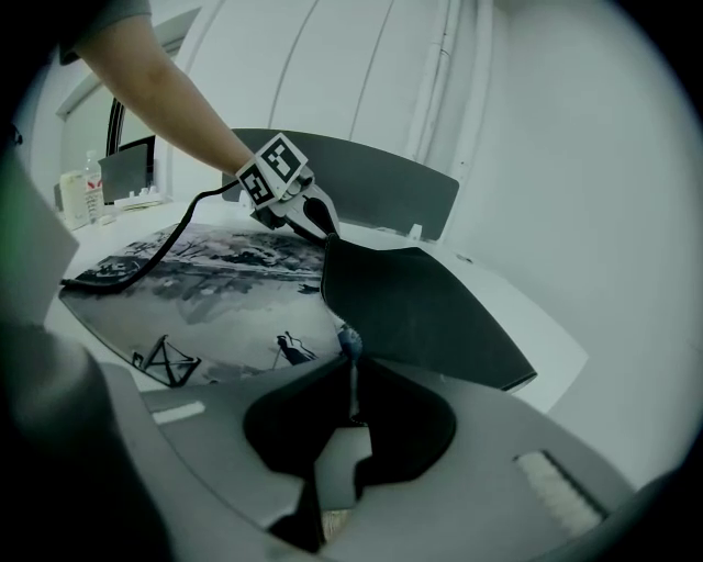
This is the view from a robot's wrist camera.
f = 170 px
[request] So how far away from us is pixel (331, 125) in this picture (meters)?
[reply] 0.472 m
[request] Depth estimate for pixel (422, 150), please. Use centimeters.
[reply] 47.6 cm
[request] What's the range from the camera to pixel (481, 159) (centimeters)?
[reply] 53.1 cm
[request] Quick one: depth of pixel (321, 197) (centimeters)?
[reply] 27.7 cm
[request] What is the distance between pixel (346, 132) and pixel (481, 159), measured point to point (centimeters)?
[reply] 59.2 cm
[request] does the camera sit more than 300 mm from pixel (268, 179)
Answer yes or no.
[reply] no
